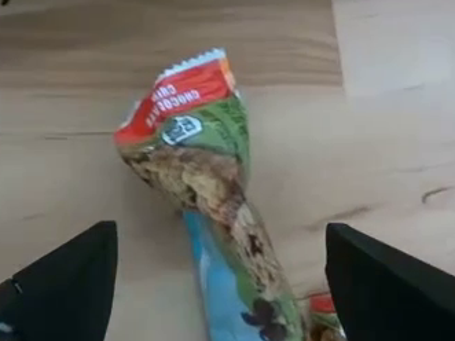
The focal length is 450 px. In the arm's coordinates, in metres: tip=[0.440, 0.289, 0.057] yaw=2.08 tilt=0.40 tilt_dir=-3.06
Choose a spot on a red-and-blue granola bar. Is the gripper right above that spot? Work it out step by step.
Red-and-blue granola bar: pixel (219, 257)
Spot straight below the gripper: (219, 239)
Offset right in the image ≈ 0.002 m
Offset up in the image ≈ -0.006 m
Image right, in the arm's axes = (cos(yaw), sin(yaw)) = (cos(2.08), sin(2.08)) = (-0.487, 0.873)
Image up, in the arm's axes = (-sin(yaw), cos(yaw)) = (-0.873, -0.487)
Move = offset right × image right + offset up × image up = 0.002 × (-0.487, 0.873) + (-0.006) × (-0.873, -0.487) = (0.004, 0.005) m
Target = tip + move = (0.440, 0.289) + (0.004, 0.005) = (0.444, 0.294) m
Length of the move = √(0.004² + 0.005²) = 0.006 m
Lined up (within 0.02 m)? 0.006 < 0.02, so yes
